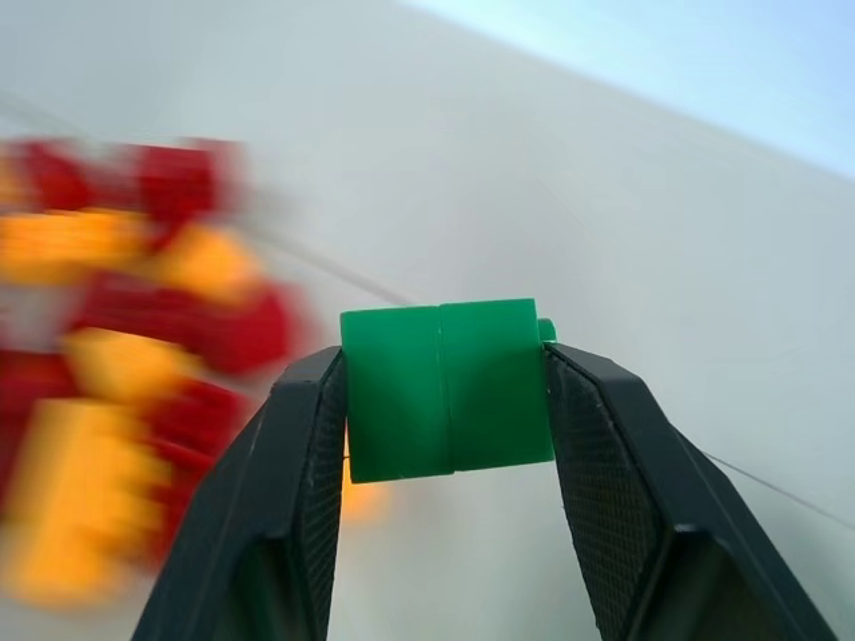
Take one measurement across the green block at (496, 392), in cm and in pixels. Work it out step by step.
Actual size ≈ 3.0 cm
Edges: (490, 302), (502, 464)
Size in the image = √((502 − 490)² + (464 − 302)²) = 162 px
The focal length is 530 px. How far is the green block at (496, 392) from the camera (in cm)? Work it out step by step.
Distance from the camera = focal length × actual size ÷ size in the image = 530 × 3.0 ÷ 162 = 9.8 cm
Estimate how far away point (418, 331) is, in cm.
9.7
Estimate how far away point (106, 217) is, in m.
0.244
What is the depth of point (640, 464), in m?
0.062
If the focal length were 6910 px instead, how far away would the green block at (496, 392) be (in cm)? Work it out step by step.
Distance from the camera = focal length × actual size ÷ size in the image = 6910 × 3.0 ÷ 162 = 128.0 cm
